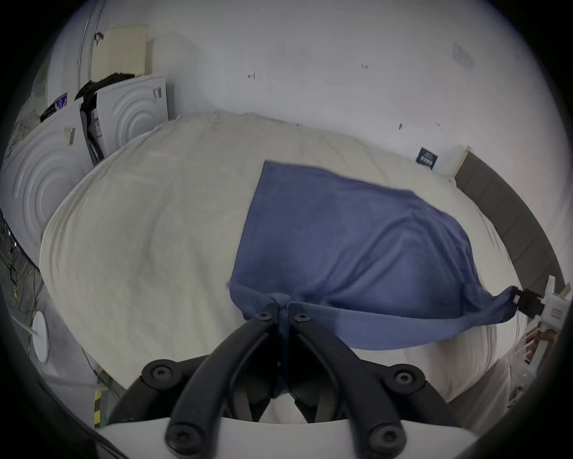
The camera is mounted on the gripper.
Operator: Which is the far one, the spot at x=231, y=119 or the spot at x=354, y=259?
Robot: The spot at x=231, y=119
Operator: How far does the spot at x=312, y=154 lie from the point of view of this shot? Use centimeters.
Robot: 50.3 cm
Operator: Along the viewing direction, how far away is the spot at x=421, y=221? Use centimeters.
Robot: 34.7 cm
